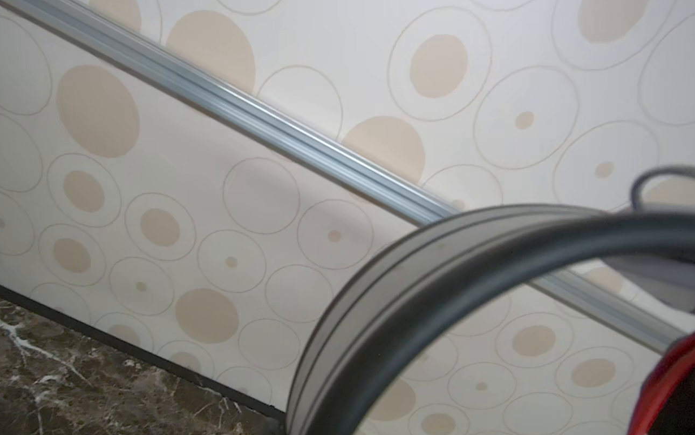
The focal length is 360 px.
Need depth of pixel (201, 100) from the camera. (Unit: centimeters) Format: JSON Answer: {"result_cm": 38.3}
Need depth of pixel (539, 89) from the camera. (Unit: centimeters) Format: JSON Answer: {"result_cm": 42.5}
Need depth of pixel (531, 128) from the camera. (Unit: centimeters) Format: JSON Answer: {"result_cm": 44.3}
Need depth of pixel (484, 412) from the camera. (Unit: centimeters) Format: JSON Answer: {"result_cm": 64.5}
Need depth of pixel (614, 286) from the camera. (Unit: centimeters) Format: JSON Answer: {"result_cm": 53.2}
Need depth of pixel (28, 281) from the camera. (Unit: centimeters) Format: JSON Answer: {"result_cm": 50.9}
